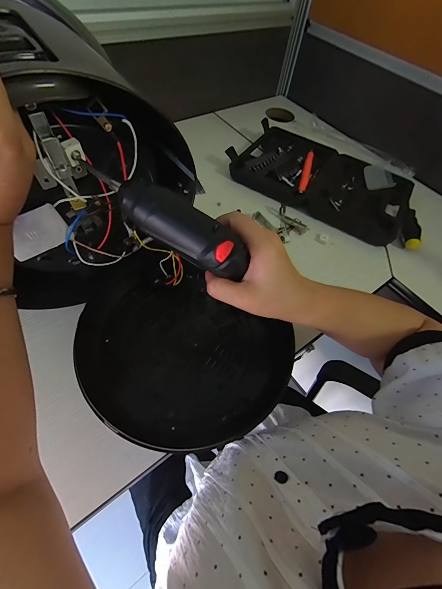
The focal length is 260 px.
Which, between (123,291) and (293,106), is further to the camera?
(293,106)

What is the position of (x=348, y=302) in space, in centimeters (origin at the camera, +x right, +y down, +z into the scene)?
(14.6, 0.9, 30.1)

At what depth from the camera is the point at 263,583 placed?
14.8 cm

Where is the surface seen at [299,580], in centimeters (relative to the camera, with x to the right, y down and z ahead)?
(4.6, 16.6, 15.3)

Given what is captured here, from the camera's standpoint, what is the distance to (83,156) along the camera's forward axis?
0.23 m

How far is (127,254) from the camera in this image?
0.35 m

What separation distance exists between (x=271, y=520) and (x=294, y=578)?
4.3 cm

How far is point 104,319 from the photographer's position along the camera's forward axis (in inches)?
13.50

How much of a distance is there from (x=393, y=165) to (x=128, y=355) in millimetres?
692

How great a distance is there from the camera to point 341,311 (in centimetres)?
28.6

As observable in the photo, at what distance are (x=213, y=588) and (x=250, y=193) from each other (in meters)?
0.54

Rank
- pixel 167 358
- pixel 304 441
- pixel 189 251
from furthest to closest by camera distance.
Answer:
pixel 167 358
pixel 304 441
pixel 189 251

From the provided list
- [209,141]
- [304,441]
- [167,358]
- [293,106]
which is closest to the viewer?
[304,441]

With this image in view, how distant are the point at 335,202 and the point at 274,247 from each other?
376 mm

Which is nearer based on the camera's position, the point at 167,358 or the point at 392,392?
the point at 392,392

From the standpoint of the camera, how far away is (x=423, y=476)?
0.597ft

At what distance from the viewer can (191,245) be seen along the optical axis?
8.27 inches

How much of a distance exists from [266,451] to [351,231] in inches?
15.85

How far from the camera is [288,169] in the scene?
547 millimetres

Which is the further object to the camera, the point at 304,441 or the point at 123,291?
the point at 123,291

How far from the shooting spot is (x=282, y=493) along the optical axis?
21.8 cm

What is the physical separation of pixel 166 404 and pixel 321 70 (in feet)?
2.76

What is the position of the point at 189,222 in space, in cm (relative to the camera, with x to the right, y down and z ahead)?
(-2.5, -5.6, 20.7)
